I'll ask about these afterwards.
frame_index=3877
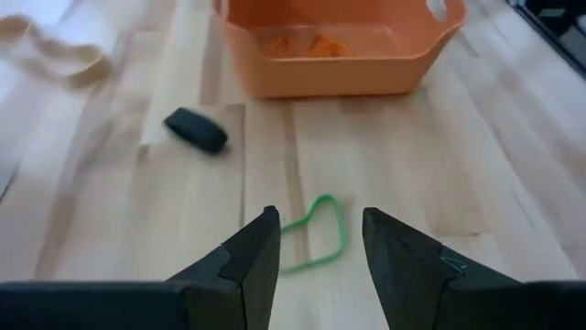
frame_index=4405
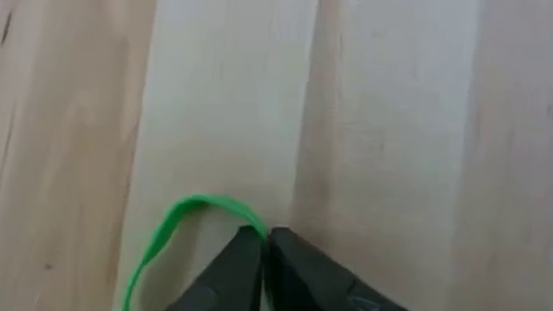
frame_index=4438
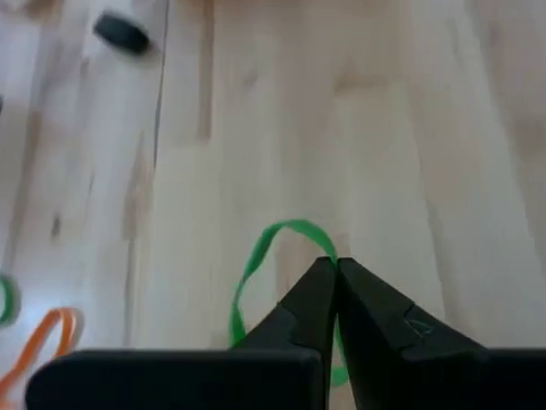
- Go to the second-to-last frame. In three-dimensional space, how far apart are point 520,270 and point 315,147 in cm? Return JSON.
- {"answer_cm": 6.9}
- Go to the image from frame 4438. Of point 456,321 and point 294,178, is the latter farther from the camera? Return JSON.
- {"answer": true}
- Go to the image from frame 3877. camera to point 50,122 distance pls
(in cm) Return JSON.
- {"answer_cm": 25.6}
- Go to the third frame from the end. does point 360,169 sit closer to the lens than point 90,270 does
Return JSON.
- {"answer": false}
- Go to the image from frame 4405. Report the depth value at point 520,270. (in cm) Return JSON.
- {"answer_cm": 12.4}
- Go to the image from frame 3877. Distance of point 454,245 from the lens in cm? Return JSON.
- {"answer_cm": 20.5}
